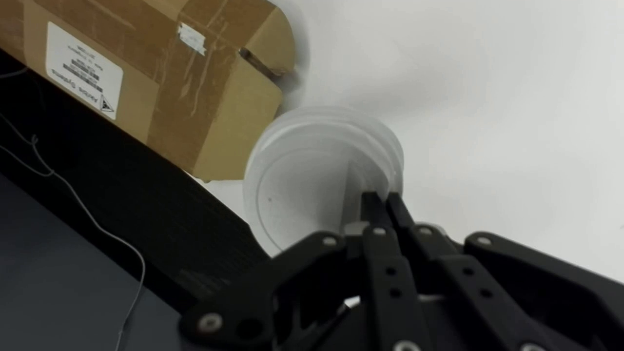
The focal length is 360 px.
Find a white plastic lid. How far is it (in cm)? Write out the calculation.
Position in the image: (325, 157)
Edges: (244, 197), (398, 141)
Size in pixels = sqrt((398 - 244)^2 + (197 - 141)^2) = 164 px
True size: about 8.2 cm
Depth = focal length * true size / size in pixels = 360 * 8.2 / 164 = 18.0 cm
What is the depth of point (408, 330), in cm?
7.4
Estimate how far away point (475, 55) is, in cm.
25.6
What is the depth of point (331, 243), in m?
0.12
